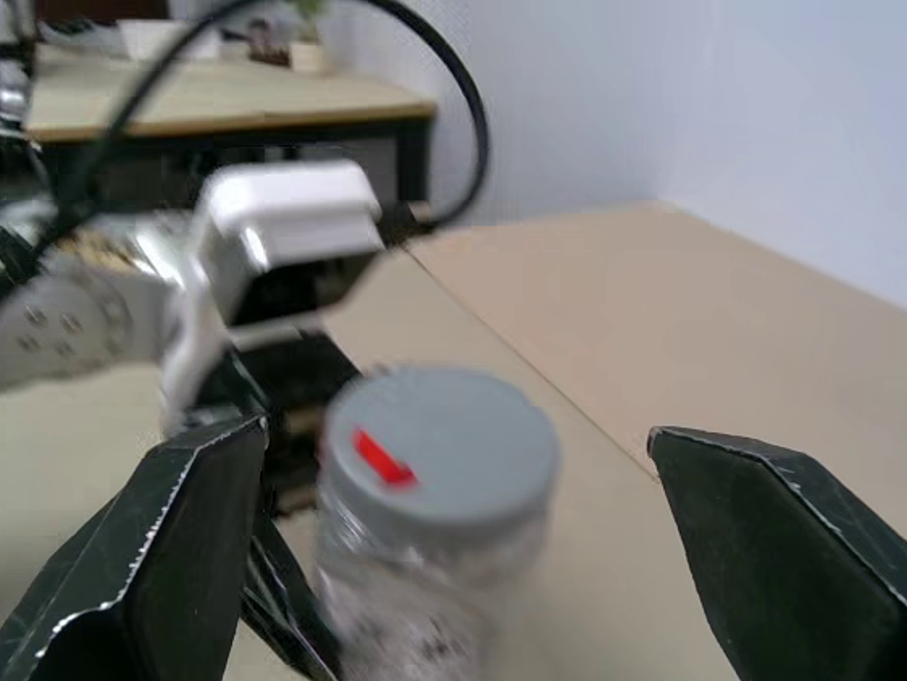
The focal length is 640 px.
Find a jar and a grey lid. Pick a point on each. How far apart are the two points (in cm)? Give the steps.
Jar: at (439, 470), depth ≈ 13.8 cm
Grey lid: at (478, 449), depth ≈ 14.5 cm
Offset across the image ≈ 1.0 cm
Depth offset = 14.5 − 13.8 = 0.7 cm
Distance = √(offset across the image² + depth offset²) = √(1.0² + 0.7²) = 1.2 cm
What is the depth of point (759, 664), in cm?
7.6
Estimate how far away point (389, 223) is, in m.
0.18
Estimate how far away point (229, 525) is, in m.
0.08
